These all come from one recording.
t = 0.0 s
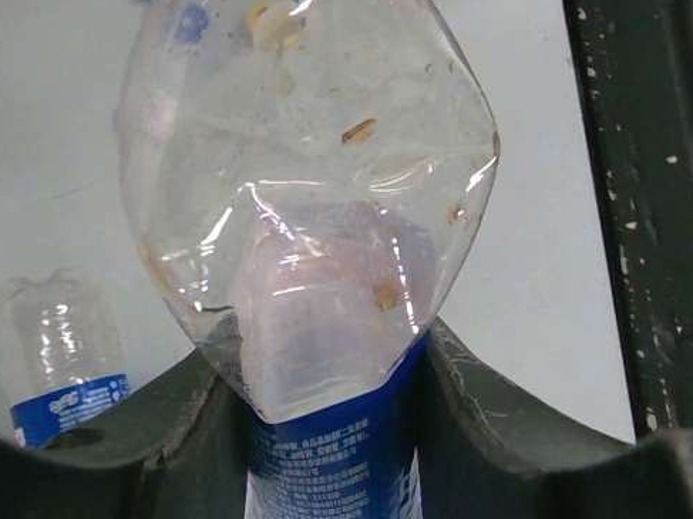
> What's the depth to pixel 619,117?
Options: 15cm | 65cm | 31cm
31cm
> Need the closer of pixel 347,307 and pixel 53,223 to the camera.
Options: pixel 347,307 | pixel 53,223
pixel 347,307
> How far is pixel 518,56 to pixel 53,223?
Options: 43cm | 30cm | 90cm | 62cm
30cm
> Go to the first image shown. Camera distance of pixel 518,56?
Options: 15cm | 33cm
33cm
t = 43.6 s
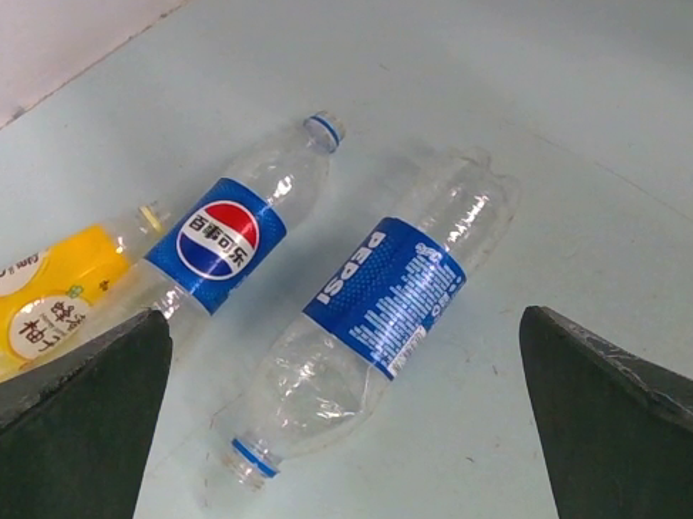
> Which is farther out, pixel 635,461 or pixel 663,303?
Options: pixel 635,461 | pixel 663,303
pixel 663,303
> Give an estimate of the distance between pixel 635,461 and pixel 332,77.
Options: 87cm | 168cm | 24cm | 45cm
45cm
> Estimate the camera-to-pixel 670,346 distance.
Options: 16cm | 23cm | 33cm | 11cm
33cm
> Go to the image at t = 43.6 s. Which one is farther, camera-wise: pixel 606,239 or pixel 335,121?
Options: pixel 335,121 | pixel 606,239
pixel 335,121
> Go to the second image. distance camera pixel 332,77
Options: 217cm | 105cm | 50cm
50cm
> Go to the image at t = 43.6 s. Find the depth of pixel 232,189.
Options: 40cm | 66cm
40cm
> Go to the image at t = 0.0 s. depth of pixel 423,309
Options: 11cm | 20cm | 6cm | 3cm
11cm
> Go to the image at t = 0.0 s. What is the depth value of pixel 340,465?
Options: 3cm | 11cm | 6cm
11cm
